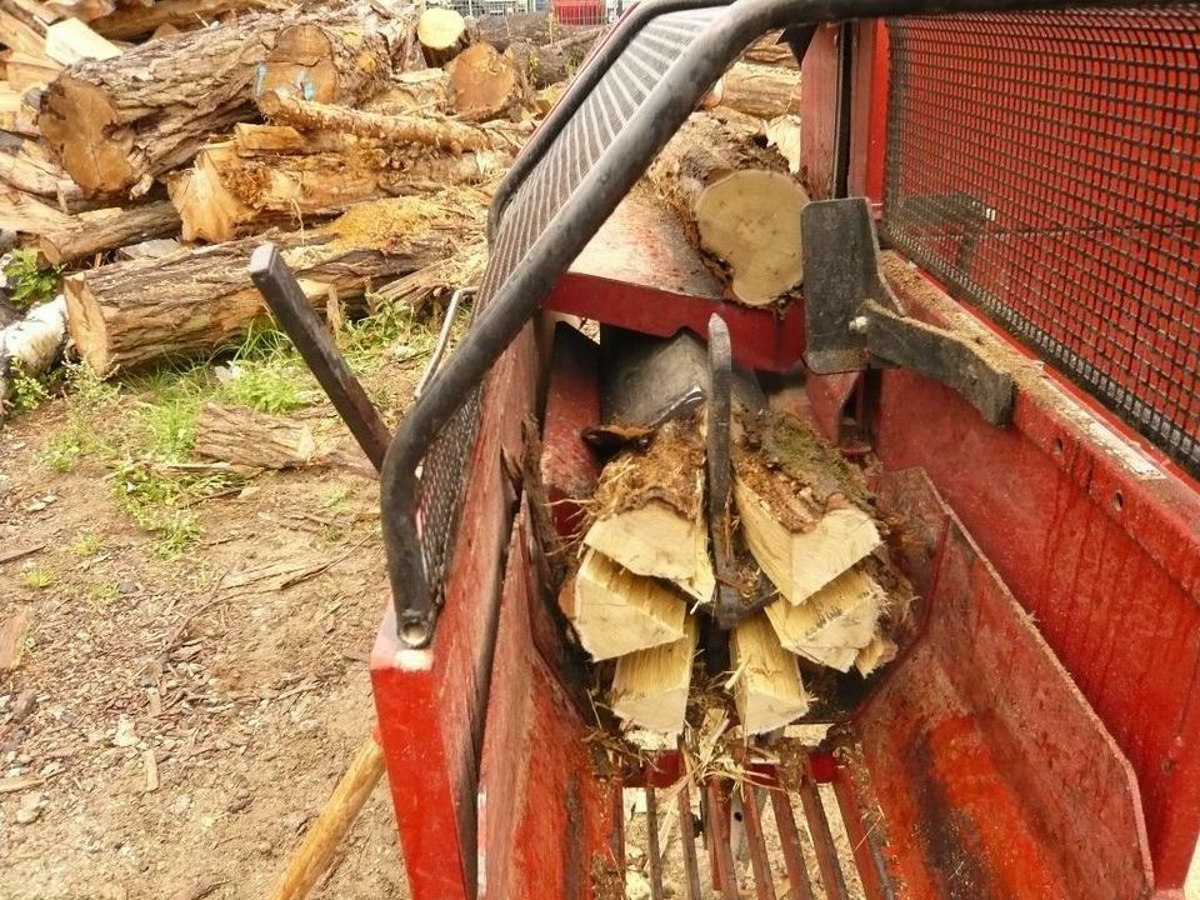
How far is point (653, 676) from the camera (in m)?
1.919
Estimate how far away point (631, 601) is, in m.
1.807
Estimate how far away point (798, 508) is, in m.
1.768
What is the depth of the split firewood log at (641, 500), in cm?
174.2
